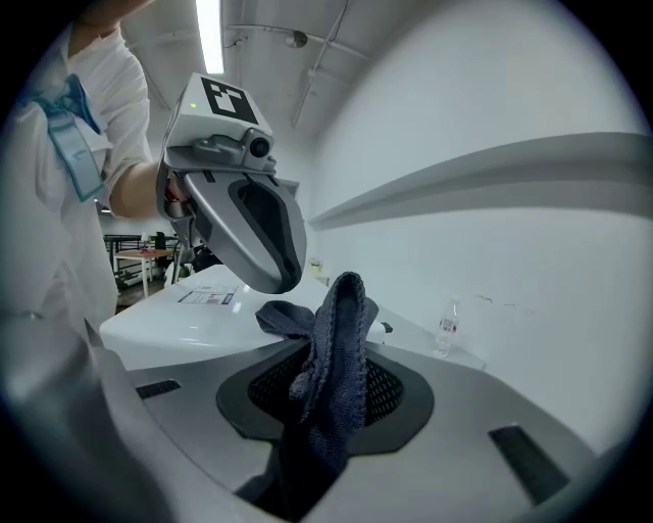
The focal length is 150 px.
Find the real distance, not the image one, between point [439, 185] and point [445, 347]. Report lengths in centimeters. 72.3
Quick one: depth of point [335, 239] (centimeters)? 171.1
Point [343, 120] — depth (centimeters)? 130.4
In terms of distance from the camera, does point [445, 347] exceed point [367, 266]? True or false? False
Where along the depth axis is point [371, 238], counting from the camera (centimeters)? 111.3
